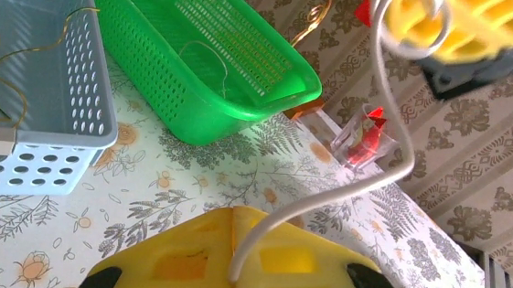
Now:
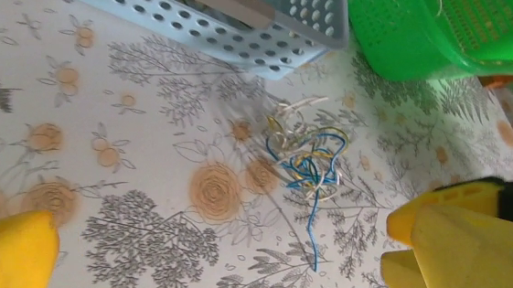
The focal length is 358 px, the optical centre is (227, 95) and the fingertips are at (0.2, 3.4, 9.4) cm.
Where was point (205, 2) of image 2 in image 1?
out of view
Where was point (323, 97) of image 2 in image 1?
[133, 188]
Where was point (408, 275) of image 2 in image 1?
out of view
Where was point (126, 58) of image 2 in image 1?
out of view
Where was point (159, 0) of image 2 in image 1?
out of view
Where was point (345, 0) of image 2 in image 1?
[109, 94]
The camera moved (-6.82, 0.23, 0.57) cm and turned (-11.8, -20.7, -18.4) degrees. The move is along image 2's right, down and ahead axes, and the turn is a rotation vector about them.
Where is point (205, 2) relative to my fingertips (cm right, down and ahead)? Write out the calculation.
Match in image 1: out of view, so can't triangulate
Estimated depth ≈ 22.0 cm
Right of the camera = (x − centre x) × depth / focal length = (205 − 227) × 22.0 / 358 = -1.4 cm
Down from the camera = (y − centre y) × depth / focal length = (2 − 95) × 22.0 / 358 = -5.7 cm
From the fingertips = (right, down, depth) − fingertips = (-1.4, -5.7, 22.0) − (0.2, 3.4, 9.4) = (-1.6, -9.1, 12.6) cm
Between the fingers? no
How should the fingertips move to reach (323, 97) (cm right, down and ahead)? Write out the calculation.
Match in image 1: (133, 188)
Lens distortion: small
With the camera's turn undone = (133, 188) rotated by (11.8, 20.7, 18.4) degrees = (252, 99)
Disparity in x = 252 − 323 = -71 px
Pixels from centre = 252 − 227 = 25 px
Depth = (focal length × move right − pixels from centre × move ahead) / disparity = (358 × (-6.82) − 25 × 0.57) / (-71) = (-2441.56 − 14.25) / (-71) = -2455.81 / (-71) = 34.6 cm
Right of the camera = (x − centre x) × depth / focal length = (323 − 227) × 34.6 / 358 = 9.3 cm
Down from the camera = (y − centre y) × depth / focal length = (97 − 95) × 34.6 / 358 = 0.2 cm
From the fingertips = (right, down, depth) − fingertips = (9.3, 0.2, 34.6) − (0.2, 3.4, 9.4) = (9.1, -3.2, 25.2) cm
Between the fingers? no
